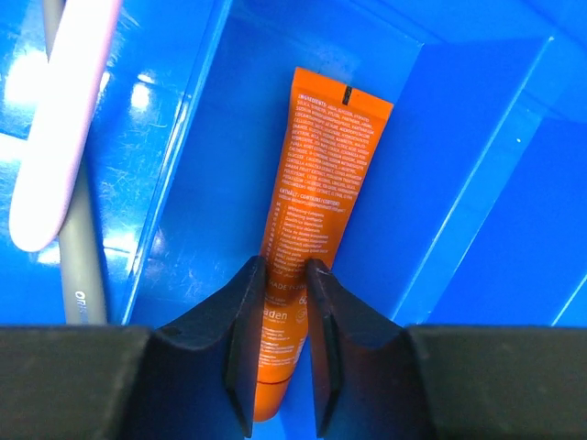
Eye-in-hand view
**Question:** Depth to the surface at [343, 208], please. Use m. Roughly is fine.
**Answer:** 0.14 meters.

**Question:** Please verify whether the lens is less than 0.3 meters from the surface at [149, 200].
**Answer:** Yes.

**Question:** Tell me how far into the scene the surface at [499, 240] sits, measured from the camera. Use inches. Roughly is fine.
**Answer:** 7 inches.

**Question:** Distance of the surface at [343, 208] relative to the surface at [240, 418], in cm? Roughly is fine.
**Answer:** 9 centimeters.

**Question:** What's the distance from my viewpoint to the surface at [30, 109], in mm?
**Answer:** 116 millimeters.

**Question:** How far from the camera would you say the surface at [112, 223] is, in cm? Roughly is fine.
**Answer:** 14 centimeters.

